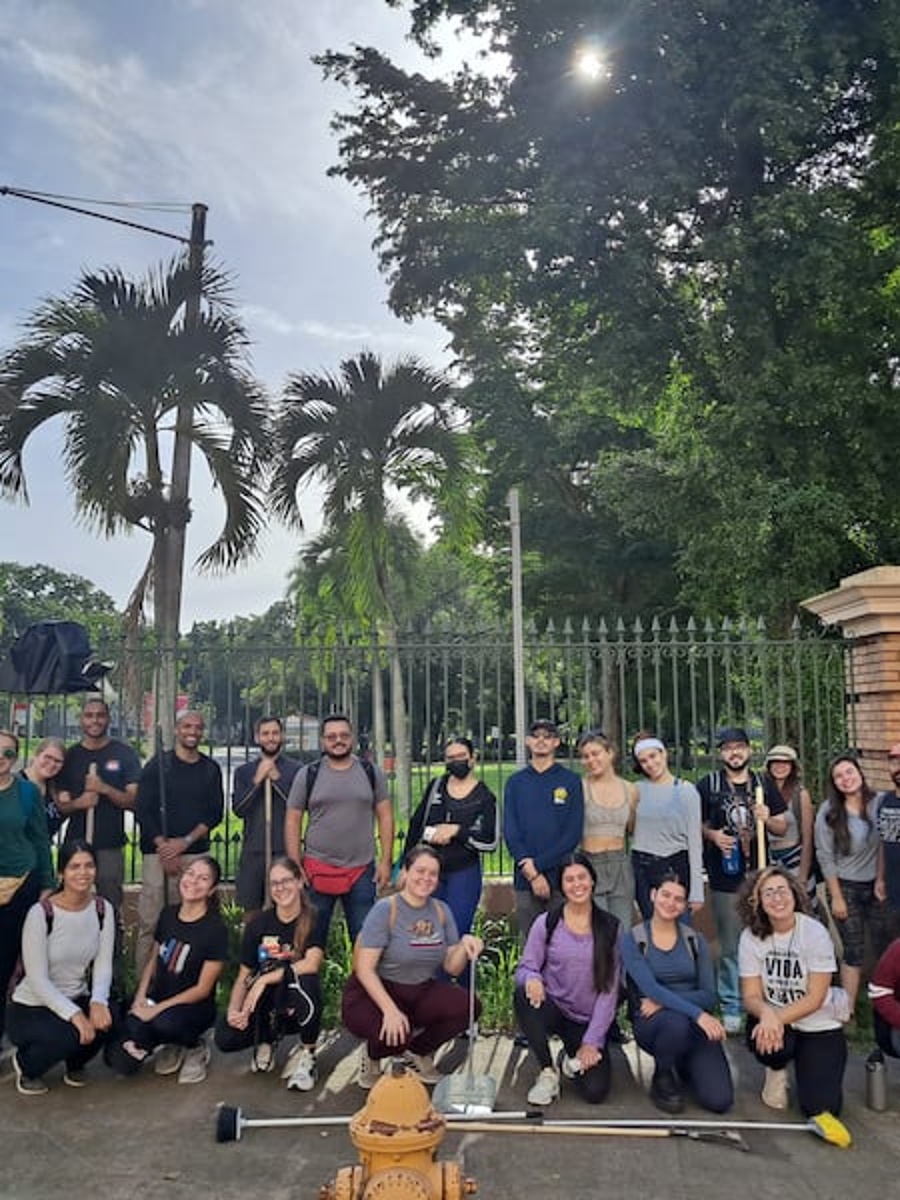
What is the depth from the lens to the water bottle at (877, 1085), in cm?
478.1
